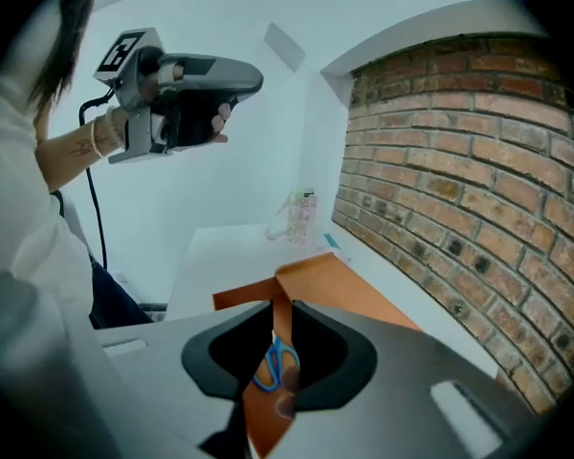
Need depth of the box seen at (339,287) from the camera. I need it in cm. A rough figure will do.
Roughly 23 centimeters.
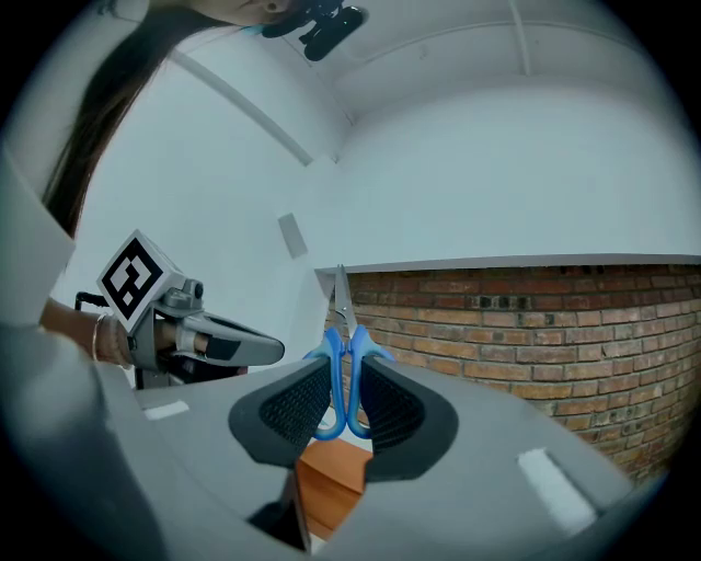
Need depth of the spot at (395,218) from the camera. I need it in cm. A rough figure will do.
Roughly 65 centimeters.
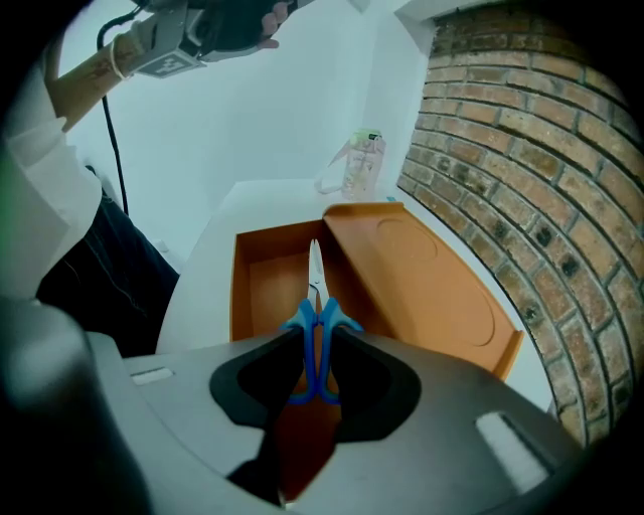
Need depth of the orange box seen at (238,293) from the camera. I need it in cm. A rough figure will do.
Roughly 13 centimeters.
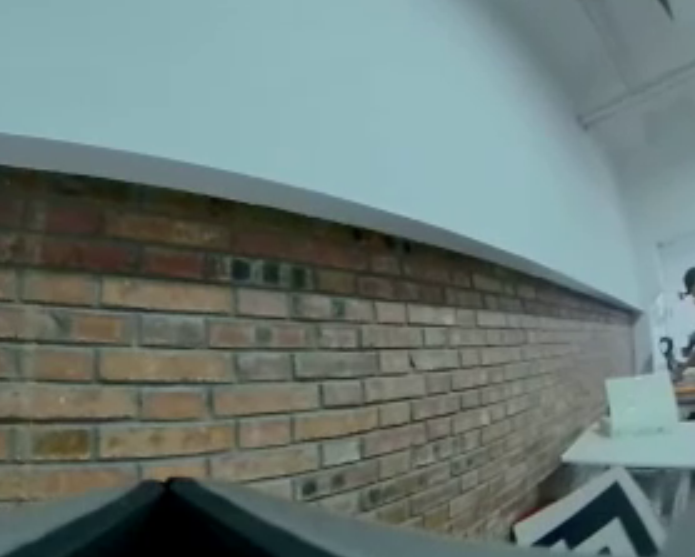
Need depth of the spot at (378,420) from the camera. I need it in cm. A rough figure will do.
Roughly 86 centimeters.
